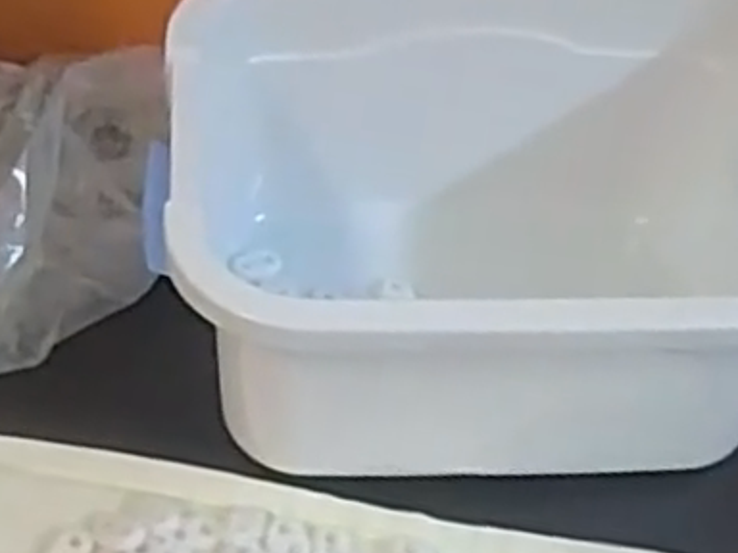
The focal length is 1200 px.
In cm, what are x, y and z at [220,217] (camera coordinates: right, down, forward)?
(-6.7, -2.6, 53.9)

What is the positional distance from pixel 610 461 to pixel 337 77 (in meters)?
0.20

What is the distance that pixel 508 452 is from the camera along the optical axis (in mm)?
483

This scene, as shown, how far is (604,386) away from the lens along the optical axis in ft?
1.57

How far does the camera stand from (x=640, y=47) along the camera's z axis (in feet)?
1.73

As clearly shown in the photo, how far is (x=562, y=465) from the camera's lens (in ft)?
1.60

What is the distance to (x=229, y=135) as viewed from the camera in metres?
0.53

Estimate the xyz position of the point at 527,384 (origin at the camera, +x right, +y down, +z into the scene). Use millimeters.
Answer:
(61, 43, 475)

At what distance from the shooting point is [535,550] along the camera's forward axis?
463 millimetres

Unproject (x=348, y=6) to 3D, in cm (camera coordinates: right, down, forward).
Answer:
(-0.9, -11.0, 50.4)

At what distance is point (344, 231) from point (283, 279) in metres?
0.04

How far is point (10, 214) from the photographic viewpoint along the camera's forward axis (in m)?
0.42

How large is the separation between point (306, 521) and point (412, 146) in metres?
0.19

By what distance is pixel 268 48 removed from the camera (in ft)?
1.65

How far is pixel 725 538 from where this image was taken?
534mm
